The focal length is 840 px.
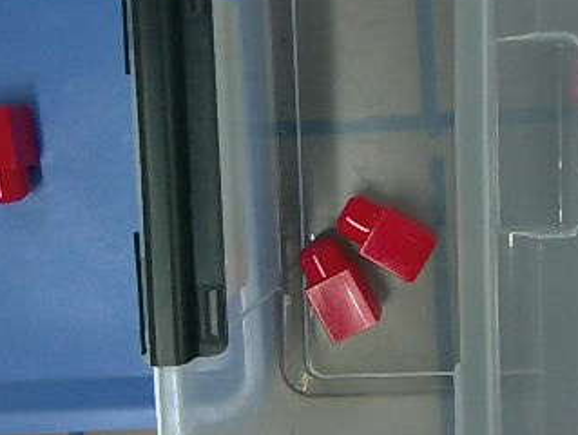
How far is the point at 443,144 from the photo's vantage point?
0.507m

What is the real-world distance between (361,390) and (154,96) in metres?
0.261

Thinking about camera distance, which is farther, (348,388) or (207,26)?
(348,388)

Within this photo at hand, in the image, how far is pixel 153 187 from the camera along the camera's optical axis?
14.01 inches

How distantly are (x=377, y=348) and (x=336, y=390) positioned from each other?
3.8cm

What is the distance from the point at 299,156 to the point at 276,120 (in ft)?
0.087

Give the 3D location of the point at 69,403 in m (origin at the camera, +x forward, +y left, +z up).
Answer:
(0.551, 0.134, -0.114)

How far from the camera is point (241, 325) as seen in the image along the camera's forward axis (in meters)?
0.439

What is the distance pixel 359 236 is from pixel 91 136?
18.2 cm

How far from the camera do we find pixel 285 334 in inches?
21.04

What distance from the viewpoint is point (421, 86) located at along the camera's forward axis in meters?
0.503

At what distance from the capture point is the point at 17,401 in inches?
21.98

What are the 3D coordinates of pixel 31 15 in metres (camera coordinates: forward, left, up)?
(0.535, 0.158, 0.125)

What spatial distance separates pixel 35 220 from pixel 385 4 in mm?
257

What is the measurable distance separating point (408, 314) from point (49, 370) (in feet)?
0.761

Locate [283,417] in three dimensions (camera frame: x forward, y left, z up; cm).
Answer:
(54.1, 0.3, -12.5)

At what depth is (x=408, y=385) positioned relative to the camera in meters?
0.528

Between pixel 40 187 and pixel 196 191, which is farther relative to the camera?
pixel 40 187

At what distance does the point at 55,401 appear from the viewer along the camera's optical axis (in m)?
0.554

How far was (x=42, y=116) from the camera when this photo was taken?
1.782ft

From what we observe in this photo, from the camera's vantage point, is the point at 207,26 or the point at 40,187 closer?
the point at 207,26
